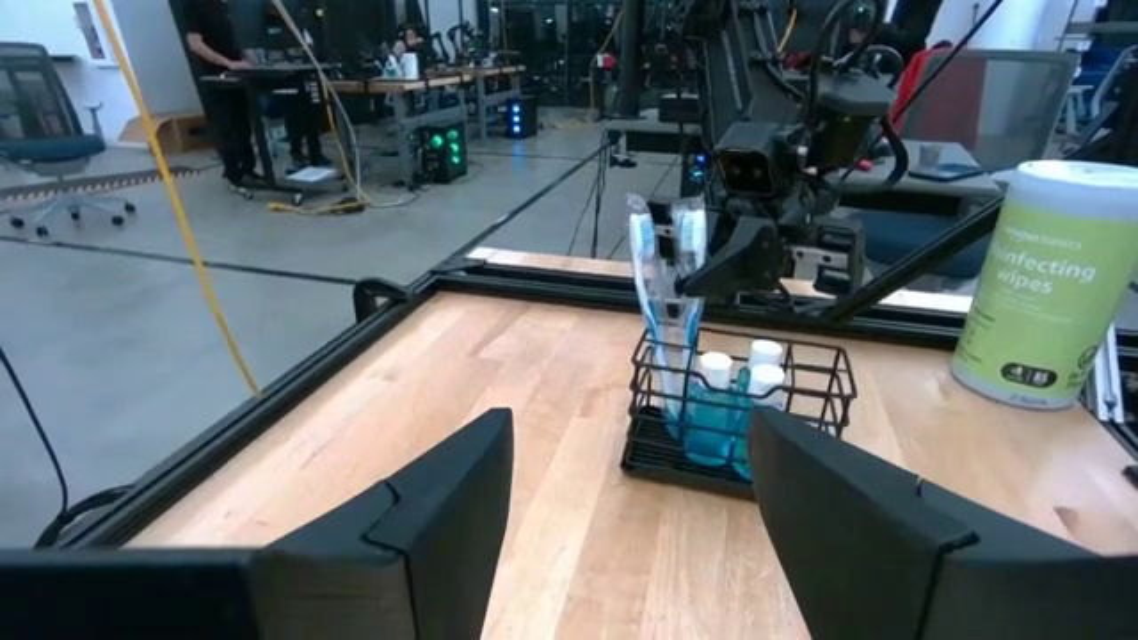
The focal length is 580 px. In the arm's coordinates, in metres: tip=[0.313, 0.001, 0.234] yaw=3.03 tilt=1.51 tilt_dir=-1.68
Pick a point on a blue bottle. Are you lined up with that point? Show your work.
Blue bottle: at (713, 402)
Going straight down, the gripper lands: below the picture
Error right in the picture ≈ 0.091 m
Error up in the picture ≈ 0.257 m
Picture right, in the arm's axes = (cos(yaw), sin(yaw)) = (cos(3.03), sin(3.03)) = (-0.994, 0.111)
Picture up, in the arm's axes = (-sin(yaw), cos(yaw)) = (-0.111, -0.994)
Move = error right × picture right + error up × picture up = 0.091 × (-0.994, 0.111) + 0.257 × (-0.111, -0.994) = (-0.119, -0.245) m
New position = tip + move = (0.313, 0.001) + (-0.119, -0.245) = (0.194, -0.244) m
Distance to move = √((-0.119)² + (-0.245)²) = 0.272 m
Lined up (within 0.02 m)? 0.272 ≥ 0.02, so no
